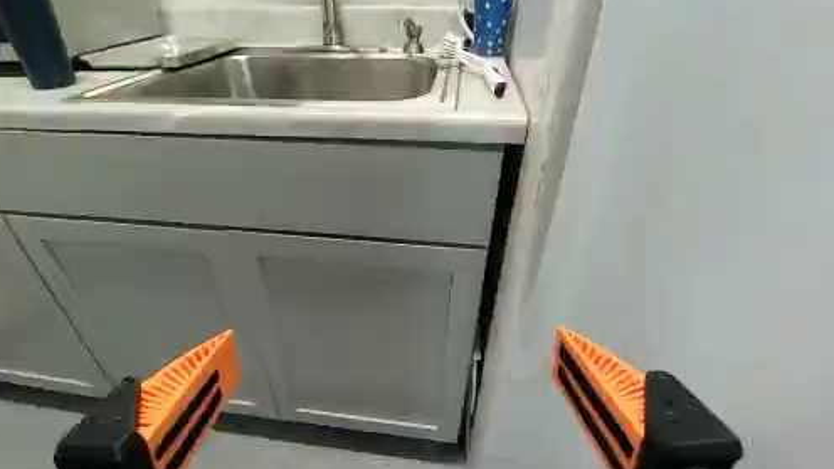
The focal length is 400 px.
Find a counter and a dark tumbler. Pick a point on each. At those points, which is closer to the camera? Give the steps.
Counter: pixel (261, 121), depth: about 55.7 cm
Dark tumbler: pixel (34, 36), depth: about 64.3 cm
Compare the depths: 55.7 < 64.3
Closer: counter
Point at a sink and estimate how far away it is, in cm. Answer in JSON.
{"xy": [286, 78], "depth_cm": 96.0}
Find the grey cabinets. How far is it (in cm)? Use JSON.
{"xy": [226, 194], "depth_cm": 63.9}
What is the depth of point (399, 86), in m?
0.926
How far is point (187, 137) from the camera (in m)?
0.592
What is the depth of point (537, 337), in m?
0.521
